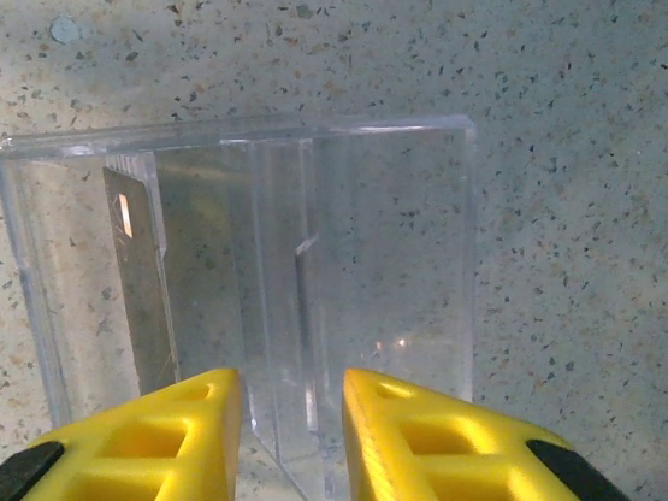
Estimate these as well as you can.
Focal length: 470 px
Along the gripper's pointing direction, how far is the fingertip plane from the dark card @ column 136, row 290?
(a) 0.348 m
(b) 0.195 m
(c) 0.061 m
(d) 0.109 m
c

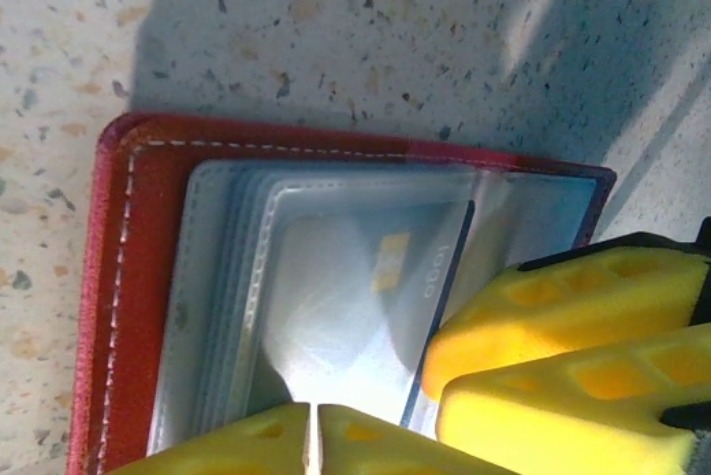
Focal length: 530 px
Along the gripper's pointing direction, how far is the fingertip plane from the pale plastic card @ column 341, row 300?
0.008 m

